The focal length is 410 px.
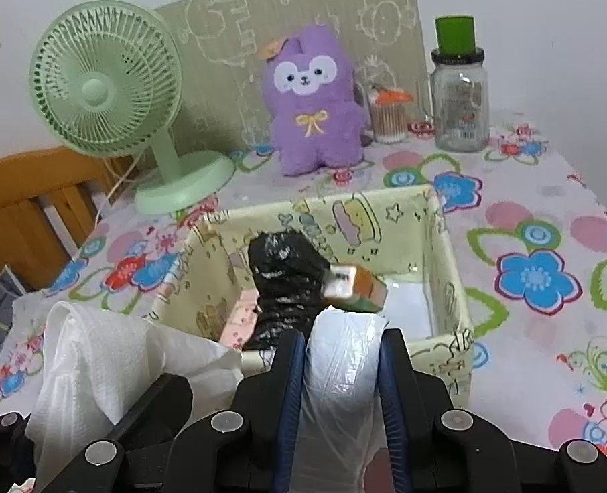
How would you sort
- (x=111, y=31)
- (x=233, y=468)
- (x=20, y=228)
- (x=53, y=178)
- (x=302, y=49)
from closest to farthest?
(x=233, y=468) < (x=111, y=31) < (x=302, y=49) < (x=53, y=178) < (x=20, y=228)

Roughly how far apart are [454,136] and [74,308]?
1.694 ft

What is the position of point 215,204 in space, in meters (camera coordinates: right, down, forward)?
(-0.124, -0.058, 0.569)

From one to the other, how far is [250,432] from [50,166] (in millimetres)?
848

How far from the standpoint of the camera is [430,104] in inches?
24.82

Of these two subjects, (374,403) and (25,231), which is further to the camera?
(25,231)

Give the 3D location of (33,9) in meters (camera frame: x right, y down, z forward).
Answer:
(-0.522, -0.437, 0.557)

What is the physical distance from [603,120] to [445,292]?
0.653 meters

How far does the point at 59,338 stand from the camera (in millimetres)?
106

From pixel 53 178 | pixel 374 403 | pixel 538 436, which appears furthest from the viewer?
pixel 53 178

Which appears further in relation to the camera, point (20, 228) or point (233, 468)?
point (20, 228)

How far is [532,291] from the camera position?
314 millimetres

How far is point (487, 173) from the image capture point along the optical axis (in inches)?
18.76

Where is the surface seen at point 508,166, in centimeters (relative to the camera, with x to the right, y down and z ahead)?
(26.2, -10.3, 47.9)

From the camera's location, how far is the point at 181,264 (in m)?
0.296

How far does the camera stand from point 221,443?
0.241 ft

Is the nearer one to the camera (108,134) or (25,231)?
(108,134)

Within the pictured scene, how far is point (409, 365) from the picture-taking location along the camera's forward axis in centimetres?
9.7

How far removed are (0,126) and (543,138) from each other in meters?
1.051

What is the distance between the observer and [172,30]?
592 millimetres

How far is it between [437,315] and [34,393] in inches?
15.76

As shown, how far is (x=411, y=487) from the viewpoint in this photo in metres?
0.065

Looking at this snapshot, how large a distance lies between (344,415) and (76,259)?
0.558 m
